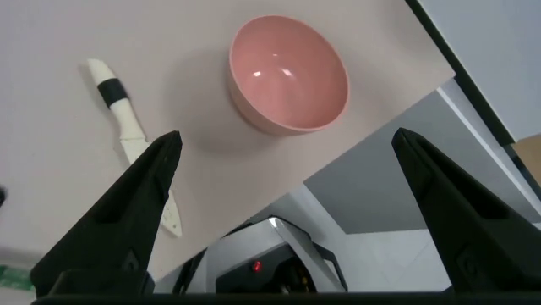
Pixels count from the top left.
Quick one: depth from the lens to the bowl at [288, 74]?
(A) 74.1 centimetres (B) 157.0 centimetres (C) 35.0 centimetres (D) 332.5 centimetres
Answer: C
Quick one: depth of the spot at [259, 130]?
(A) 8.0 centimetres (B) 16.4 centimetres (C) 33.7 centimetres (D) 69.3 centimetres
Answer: C
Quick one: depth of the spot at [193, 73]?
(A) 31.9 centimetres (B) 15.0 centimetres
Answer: A
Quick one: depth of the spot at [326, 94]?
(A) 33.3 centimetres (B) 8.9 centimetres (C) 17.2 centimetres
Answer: A
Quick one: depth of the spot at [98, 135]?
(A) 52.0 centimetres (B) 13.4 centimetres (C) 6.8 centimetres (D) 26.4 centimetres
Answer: D
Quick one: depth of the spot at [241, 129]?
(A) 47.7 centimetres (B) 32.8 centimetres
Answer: B
